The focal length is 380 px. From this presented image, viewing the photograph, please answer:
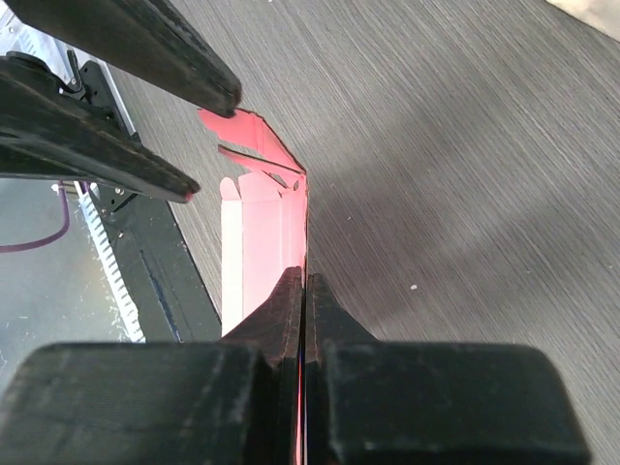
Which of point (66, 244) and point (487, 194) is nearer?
point (487, 194)

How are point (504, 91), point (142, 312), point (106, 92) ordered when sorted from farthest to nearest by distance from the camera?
1. point (106, 92)
2. point (142, 312)
3. point (504, 91)

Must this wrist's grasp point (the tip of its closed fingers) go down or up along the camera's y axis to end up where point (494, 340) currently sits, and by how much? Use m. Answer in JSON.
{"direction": "down", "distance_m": 0.063}

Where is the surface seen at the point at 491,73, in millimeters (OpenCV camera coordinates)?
(139, -122, 289)

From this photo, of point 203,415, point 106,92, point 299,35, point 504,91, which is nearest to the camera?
point 203,415

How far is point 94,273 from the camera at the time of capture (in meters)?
0.47

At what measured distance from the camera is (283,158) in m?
0.14

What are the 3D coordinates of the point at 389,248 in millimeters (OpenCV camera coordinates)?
(66, 14, 319)

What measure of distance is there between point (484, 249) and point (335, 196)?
131 millimetres

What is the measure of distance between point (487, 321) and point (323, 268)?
0.14m

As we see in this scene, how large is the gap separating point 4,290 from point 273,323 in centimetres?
65.0

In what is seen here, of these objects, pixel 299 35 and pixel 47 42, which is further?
pixel 47 42

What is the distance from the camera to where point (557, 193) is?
0.27 metres

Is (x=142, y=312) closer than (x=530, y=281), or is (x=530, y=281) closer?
(x=530, y=281)

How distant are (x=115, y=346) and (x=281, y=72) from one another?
0.37 m

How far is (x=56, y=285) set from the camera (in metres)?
0.51

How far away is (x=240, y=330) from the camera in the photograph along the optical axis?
86 millimetres

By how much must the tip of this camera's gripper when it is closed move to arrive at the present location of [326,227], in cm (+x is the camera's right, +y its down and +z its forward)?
(1.7, -2.2, 19.4)

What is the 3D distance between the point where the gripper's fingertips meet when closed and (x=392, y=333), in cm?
19.2

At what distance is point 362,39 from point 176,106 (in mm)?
221

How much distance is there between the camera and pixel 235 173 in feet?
1.27

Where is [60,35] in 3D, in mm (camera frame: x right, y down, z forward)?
(-67, -53, 101)

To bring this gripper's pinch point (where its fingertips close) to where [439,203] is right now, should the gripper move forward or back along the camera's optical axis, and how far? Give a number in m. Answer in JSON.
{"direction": "forward", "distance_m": 0.153}

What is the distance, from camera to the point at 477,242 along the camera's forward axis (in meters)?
0.29

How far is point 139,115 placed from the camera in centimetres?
45.2

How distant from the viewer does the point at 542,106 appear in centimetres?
27.4

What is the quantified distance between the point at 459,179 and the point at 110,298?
0.41m
